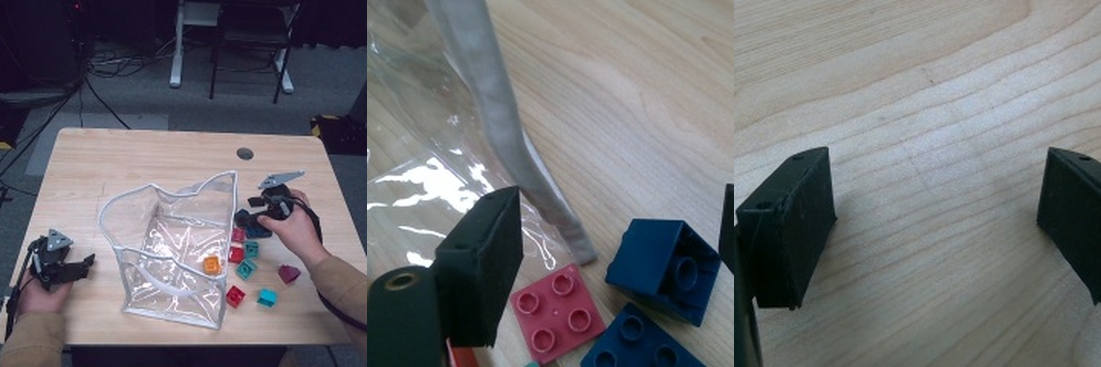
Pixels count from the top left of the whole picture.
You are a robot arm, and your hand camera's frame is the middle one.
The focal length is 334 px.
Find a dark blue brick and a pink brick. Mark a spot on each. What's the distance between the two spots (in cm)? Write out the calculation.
Dark blue brick: at (663, 268), depth: about 12.1 cm
Pink brick: at (557, 312), depth: about 13.7 cm
Gap in the image plane: about 4.6 cm
Depth gap = 13.7 - 12.1 = 1.6 cm
Straight-line distance = sqrt(gap in the image plane^2 + depth gap^2) = sqrt(4.6^2 + 1.6^2) = 4.9 cm
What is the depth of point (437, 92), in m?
0.216
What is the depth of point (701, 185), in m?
0.168
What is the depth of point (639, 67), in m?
0.209
